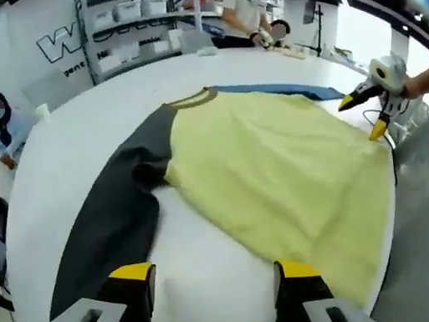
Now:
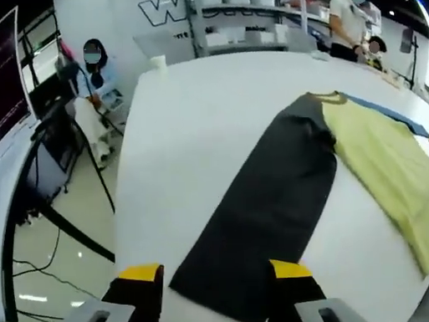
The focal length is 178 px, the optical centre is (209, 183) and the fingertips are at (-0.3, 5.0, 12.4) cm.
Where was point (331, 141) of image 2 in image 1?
[157, 174]
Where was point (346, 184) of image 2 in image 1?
[183, 228]
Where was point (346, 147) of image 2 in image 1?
[183, 171]
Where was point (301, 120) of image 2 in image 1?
[131, 153]
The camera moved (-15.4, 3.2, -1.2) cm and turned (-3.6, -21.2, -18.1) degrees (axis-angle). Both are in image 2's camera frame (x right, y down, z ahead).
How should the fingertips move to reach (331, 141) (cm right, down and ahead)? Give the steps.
In image 1: (157, 174)
Lens distortion: too large to triangulate
Depth by eye ≈ 20.7 cm
Right of the camera ≈ 17.6 cm
Down from the camera ≈ -6.0 cm
Offset = (right, down, depth) - fingertips = (17.6, -6.0, 20.7) - (-0.3, 5.0, 12.4) = (17.9, -11.0, 8.3) cm
Between the fingers? no
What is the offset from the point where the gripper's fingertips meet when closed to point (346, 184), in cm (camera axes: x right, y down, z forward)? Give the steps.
In image 1: (183, 228)
Lens distortion: too large to triangulate
Depth by eye ≈ 18.1 cm
Right of the camera ≈ 17.9 cm
Down from the camera ≈ 0.1 cm
Offset = (right, down, depth) - fingertips = (17.9, 0.1, 18.1) - (-0.3, 5.0, 12.4) = (18.2, -4.9, 5.7) cm
Between the fingers? no
